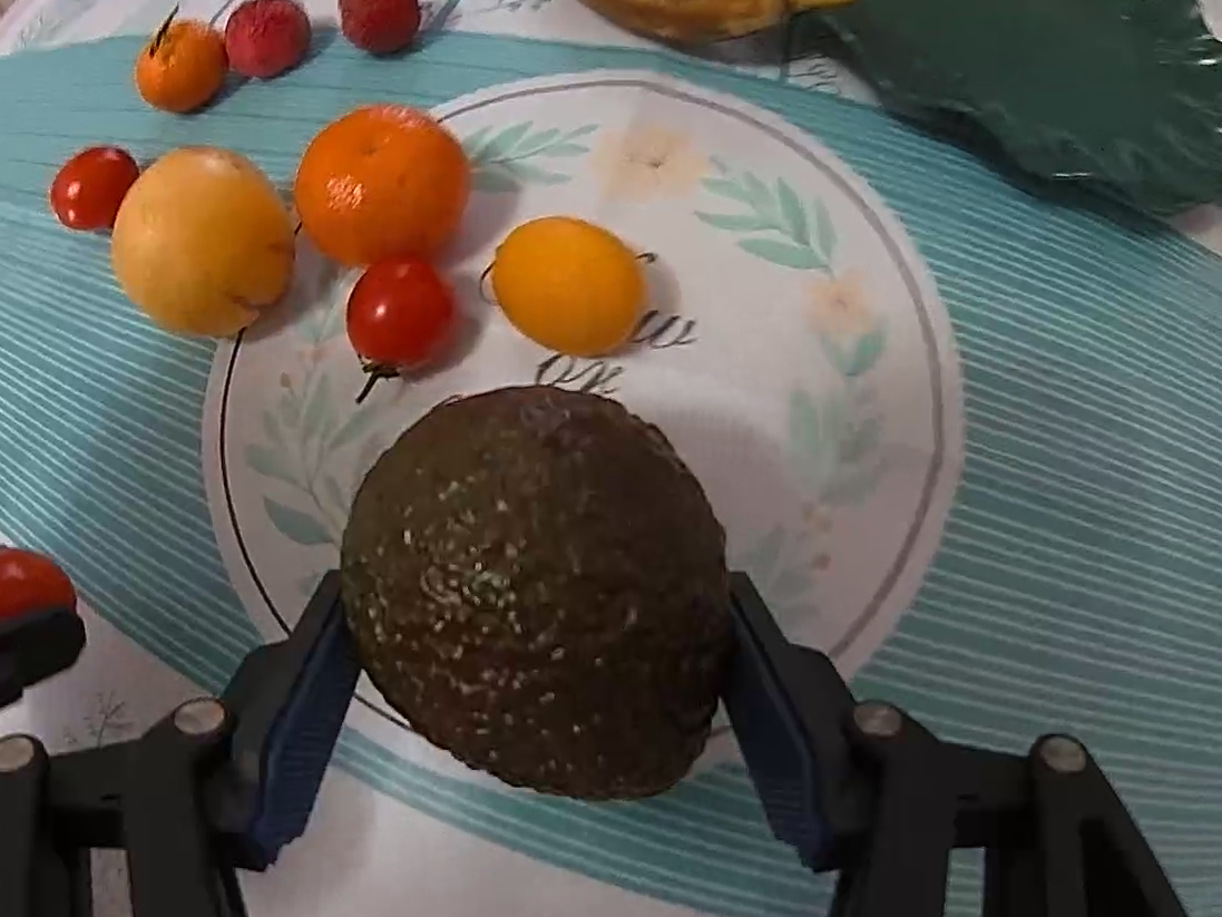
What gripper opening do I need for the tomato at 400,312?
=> 2.8 cm
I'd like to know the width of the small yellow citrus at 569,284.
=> 3.8 cm
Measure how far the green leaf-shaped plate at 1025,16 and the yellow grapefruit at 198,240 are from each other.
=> 30.1 cm
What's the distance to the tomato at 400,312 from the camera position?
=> 15.7 cm
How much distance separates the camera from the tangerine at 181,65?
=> 21.0 cm
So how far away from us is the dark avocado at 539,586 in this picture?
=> 8.3 cm
